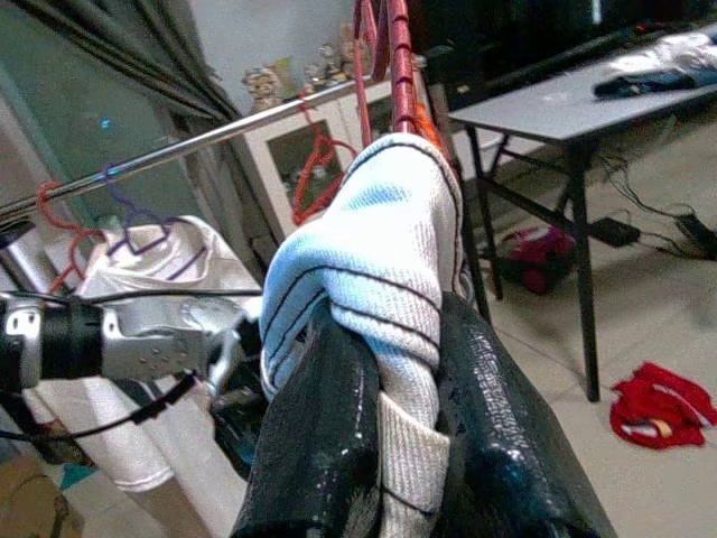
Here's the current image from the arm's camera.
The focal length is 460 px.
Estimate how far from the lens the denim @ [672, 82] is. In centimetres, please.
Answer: ~90.1 cm
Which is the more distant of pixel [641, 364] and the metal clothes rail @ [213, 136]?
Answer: pixel [641, 364]
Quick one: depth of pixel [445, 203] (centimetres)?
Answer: ~9.3 cm
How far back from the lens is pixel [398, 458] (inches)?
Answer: ~2.5 in
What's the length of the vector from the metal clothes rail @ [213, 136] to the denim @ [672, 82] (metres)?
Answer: ~0.893 m
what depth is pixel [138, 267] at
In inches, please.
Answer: ~27.8 in
